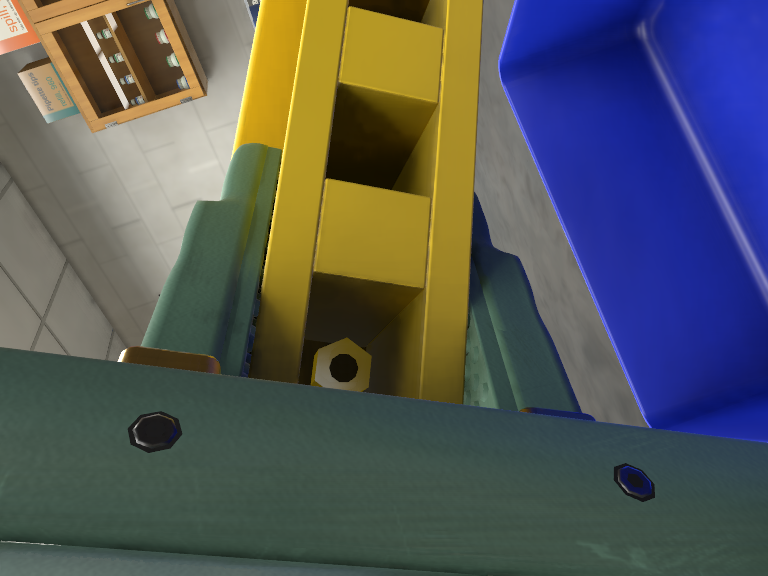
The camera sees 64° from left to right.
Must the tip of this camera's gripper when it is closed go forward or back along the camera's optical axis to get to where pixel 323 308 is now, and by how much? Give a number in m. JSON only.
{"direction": "back", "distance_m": 0.025}

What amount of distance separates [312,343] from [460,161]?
64 mm

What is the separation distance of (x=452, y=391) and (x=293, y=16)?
0.132 metres

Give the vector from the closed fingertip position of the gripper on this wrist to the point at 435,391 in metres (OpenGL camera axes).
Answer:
(0.016, -0.039, 0.049)

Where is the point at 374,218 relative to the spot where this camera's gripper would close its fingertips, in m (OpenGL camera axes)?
(0.006, -0.009, 0.042)

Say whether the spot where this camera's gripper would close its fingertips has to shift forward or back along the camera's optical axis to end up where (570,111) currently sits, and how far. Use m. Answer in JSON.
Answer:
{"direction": "forward", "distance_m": 0.116}

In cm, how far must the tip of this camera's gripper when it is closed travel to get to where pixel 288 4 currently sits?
7.3

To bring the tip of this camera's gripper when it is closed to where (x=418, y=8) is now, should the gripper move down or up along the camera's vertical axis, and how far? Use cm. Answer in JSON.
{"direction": "up", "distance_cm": 4.5}

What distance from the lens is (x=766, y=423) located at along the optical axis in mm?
183

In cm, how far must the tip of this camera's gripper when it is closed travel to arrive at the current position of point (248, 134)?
4.0

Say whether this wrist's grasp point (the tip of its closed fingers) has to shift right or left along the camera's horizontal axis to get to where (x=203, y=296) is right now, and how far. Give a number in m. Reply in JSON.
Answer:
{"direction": "left", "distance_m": 0.020}

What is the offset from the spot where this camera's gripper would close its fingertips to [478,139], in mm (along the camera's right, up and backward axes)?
(100, 124, -452)

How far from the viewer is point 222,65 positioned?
3612 millimetres

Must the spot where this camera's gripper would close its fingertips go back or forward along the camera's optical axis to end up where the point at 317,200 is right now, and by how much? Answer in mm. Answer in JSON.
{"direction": "back", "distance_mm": 44}

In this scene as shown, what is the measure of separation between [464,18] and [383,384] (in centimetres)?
7.8

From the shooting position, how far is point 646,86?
10.54 inches

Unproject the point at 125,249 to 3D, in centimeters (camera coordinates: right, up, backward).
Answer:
(-172.6, 25.7, -409.6)

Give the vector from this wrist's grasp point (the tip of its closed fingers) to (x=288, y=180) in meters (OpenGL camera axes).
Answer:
(-0.009, -0.003, 0.044)

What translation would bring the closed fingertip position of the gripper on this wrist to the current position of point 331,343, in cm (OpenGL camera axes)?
(-0.6, -3.6, -0.6)

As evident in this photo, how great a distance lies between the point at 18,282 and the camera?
3.371 m
